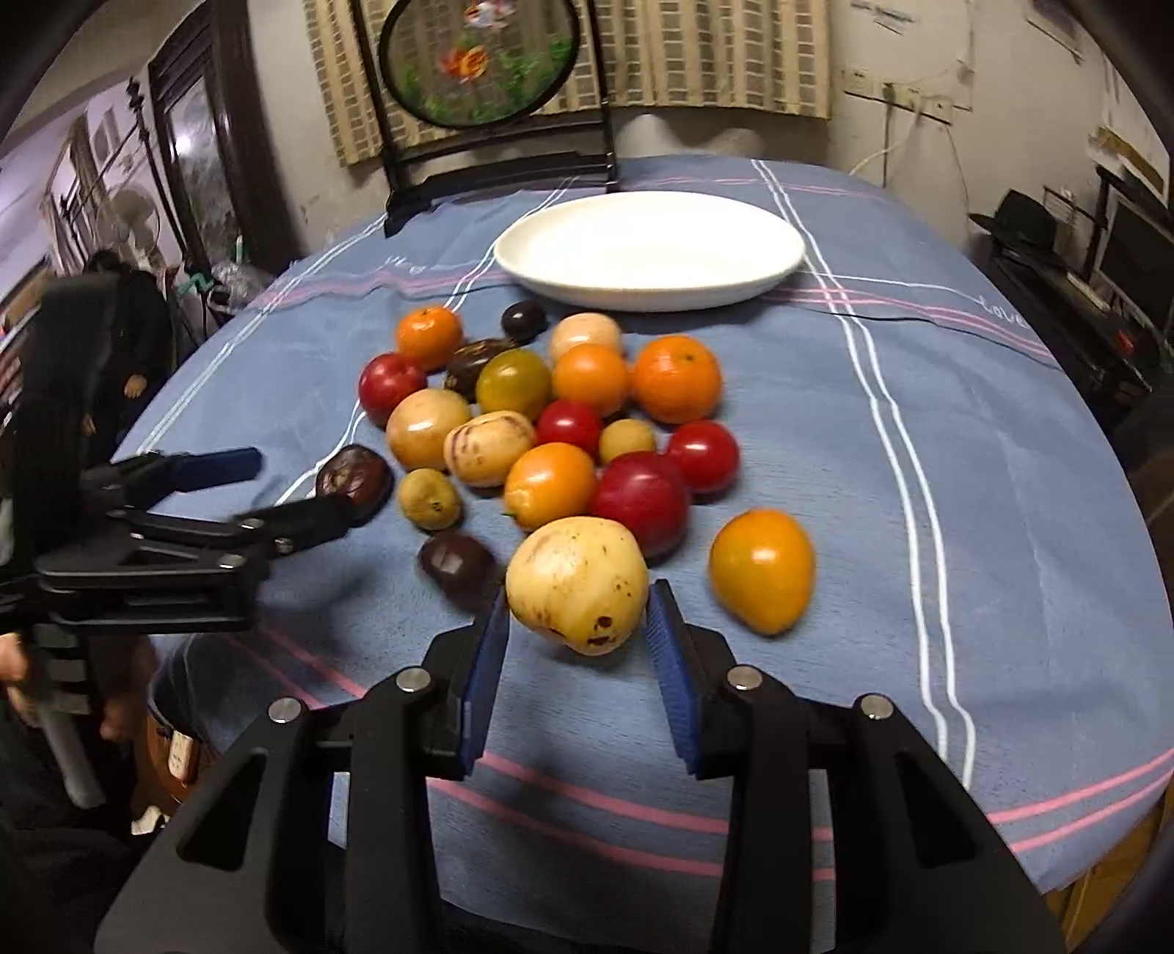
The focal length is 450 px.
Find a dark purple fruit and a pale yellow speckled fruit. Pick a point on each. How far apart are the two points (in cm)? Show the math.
Dark purple fruit: at (356, 476), depth ≈ 20.1 cm
Pale yellow speckled fruit: at (576, 580), depth ≈ 10.4 cm
Gap across the image ≈ 11.1 cm
Depth gap = 20.1 - 10.4 = 9.7 cm
Distance = √(gap across the image² + depth gap²) = √(11.1² + 9.7²) = 14.7 cm
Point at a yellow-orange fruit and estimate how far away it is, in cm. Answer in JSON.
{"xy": [764, 569], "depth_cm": 13.4}
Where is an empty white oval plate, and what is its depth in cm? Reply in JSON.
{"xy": [650, 249], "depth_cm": 36.5}
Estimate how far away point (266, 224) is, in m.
1.174
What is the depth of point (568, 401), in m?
0.206
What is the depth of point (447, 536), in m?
0.167
